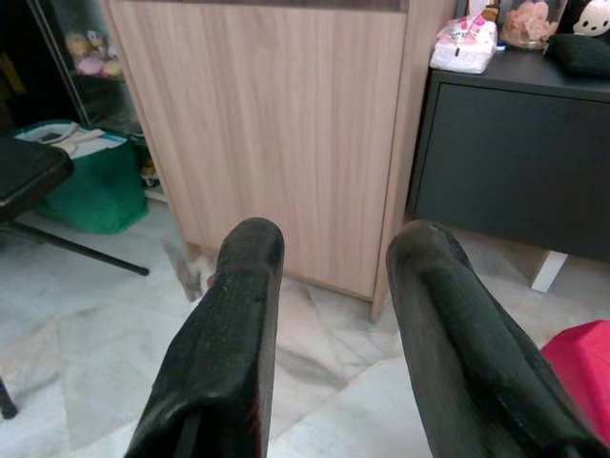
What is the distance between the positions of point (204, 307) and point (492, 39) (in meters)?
0.833

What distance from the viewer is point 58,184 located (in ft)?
2.829

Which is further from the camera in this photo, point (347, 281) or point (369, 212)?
point (347, 281)

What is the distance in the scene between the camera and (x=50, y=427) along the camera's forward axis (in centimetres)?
81.1

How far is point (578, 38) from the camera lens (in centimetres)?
76.9

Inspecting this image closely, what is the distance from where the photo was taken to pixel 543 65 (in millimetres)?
757

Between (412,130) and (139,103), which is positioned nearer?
(412,130)

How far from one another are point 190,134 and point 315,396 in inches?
25.06

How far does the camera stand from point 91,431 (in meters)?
0.803

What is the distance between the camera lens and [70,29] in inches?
46.80

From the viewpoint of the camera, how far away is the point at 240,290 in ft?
0.226

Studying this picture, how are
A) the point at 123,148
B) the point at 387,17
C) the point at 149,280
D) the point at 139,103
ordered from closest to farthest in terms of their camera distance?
1. the point at 387,17
2. the point at 139,103
3. the point at 149,280
4. the point at 123,148

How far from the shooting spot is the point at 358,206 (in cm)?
77.7

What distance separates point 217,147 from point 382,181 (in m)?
0.363

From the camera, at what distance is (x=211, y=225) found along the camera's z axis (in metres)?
1.017

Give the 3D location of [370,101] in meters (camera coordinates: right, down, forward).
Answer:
(0.099, -0.207, 0.628)

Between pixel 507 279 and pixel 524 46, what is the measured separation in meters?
0.612

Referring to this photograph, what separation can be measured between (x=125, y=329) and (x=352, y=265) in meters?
0.607

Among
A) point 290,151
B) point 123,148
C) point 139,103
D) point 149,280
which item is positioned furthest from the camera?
point 123,148

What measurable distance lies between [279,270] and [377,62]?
1.841 ft

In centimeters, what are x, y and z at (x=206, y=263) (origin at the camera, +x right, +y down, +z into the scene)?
(-31.0, 10.4, 116.5)

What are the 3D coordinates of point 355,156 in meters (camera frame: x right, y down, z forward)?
(0.083, -0.132, 0.706)

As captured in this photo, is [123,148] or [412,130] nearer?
[412,130]
